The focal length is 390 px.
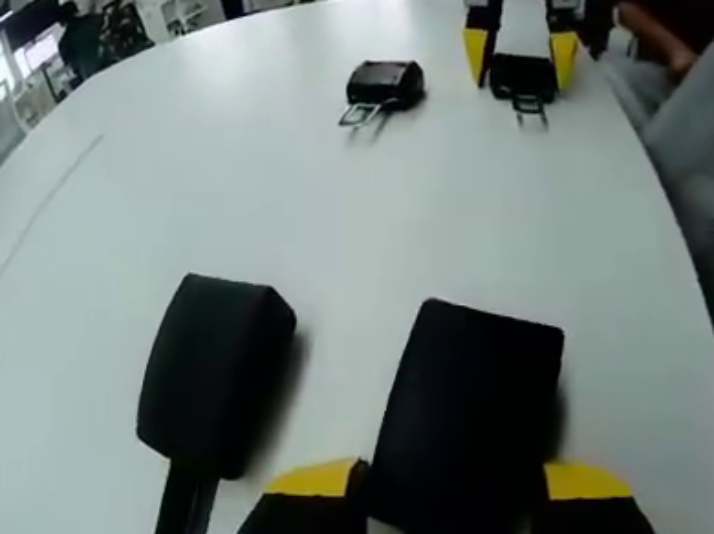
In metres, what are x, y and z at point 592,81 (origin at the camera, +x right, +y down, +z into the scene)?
(0.200, -0.170, 0.269)

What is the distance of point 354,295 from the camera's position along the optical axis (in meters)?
0.170

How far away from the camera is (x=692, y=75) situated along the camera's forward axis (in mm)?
164

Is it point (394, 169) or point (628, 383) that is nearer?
point (628, 383)

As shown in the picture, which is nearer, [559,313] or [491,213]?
[559,313]

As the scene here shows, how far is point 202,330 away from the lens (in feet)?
0.453

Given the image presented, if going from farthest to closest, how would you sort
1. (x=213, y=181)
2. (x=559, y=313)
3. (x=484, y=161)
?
(x=213, y=181)
(x=484, y=161)
(x=559, y=313)

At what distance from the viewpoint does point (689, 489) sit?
0.085m

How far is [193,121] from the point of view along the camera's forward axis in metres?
0.325

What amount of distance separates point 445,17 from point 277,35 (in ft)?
0.773

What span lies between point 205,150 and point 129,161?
0.099m

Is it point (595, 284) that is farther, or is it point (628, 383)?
point (595, 284)

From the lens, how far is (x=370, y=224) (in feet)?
0.642

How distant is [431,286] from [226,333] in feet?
0.288

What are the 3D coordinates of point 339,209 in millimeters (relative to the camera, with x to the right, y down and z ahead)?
(-10, -31, 207)

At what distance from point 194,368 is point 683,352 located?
0.650 ft

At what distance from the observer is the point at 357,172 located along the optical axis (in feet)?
0.736

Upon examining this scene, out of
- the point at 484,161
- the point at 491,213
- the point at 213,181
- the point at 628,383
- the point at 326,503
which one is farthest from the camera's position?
the point at 213,181

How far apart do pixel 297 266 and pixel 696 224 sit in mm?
239

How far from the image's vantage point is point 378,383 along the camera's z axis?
0.470ft

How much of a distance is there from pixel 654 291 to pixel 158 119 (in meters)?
0.446

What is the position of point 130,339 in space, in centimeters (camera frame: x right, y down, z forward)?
(-12.3, 3.7, 18.0)

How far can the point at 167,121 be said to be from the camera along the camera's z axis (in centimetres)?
34.3
